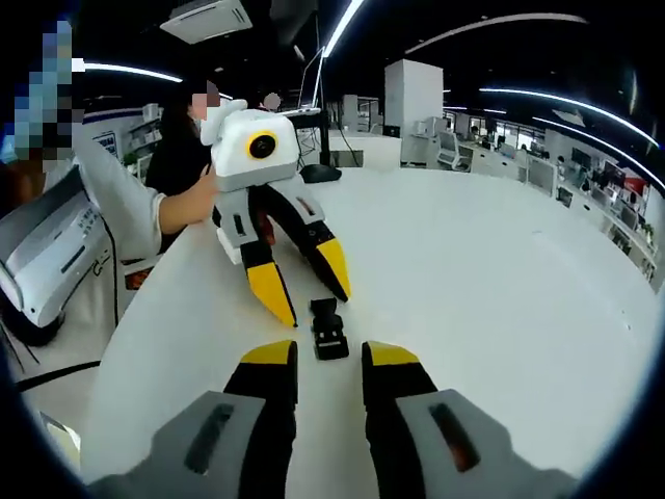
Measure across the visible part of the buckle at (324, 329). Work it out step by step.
Actual size ≈ 2.1 cm
Endpoints: (312, 331), (343, 326)
Size in the image = √((343 - 312)² + (331 - 326)²) = 31 px
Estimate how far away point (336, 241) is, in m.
0.181
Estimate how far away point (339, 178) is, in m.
0.477
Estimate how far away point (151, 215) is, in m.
0.283
